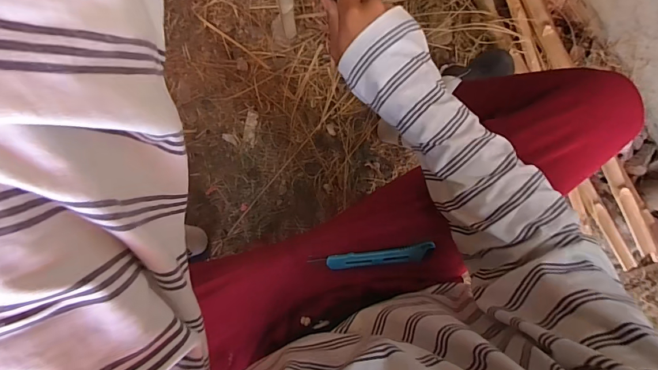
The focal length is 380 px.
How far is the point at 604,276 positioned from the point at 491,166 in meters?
0.14

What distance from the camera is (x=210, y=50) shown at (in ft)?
2.71

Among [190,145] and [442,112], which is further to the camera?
[190,145]

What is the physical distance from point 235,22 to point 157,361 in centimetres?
78.3

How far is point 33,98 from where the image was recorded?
10.5cm

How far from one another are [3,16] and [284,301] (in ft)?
1.42

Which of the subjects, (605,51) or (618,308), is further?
(605,51)

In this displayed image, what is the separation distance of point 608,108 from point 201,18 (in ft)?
2.45

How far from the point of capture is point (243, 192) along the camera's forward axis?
0.85m

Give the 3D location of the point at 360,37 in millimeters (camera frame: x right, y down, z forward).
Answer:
(31, -144, 373)

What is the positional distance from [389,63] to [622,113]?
28.9cm

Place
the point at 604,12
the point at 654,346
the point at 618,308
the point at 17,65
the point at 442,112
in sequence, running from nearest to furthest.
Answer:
the point at 17,65 < the point at 654,346 < the point at 618,308 < the point at 442,112 < the point at 604,12

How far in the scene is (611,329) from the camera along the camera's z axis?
11.20 inches

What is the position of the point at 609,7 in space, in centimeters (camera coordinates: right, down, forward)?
(57.3, -36.3, 76.9)

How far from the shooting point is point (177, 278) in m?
0.19

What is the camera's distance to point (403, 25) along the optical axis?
1.253ft

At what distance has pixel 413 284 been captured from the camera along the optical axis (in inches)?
19.66

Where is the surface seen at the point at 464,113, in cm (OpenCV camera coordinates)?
(13.8, -7.2, 38.5)

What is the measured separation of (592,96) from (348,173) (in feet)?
1.67

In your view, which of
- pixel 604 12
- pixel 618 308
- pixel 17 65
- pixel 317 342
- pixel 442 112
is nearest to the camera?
pixel 17 65

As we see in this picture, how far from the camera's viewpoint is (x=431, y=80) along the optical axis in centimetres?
38.7

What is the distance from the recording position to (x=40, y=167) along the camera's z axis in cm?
11.5

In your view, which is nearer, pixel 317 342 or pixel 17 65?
pixel 17 65
